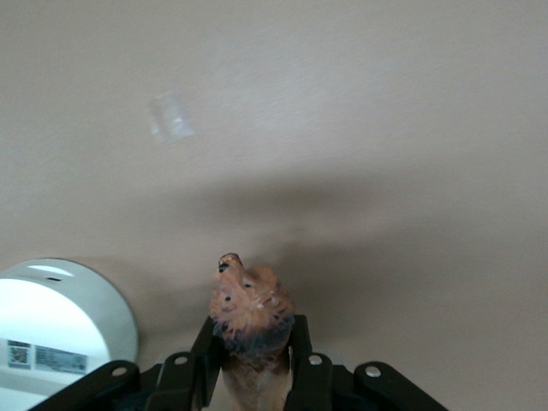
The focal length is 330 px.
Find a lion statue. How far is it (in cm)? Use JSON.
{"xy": [249, 311], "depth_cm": 13.4}
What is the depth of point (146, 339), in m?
0.237
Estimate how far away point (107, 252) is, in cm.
22.6
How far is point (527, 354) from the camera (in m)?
0.230
